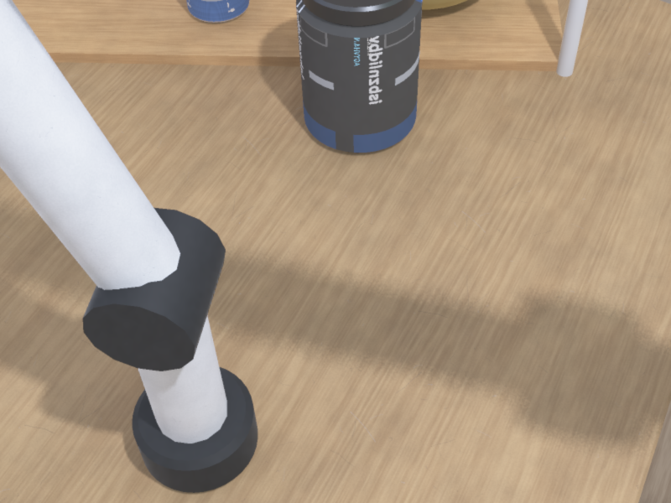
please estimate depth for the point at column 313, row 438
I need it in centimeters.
55.2
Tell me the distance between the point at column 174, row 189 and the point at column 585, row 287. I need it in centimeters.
29.9
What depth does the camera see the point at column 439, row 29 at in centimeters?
78.0
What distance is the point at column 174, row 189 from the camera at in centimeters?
68.5
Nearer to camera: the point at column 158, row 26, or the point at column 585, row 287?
point at column 585, row 287
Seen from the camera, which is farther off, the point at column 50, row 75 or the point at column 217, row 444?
point at column 217, row 444
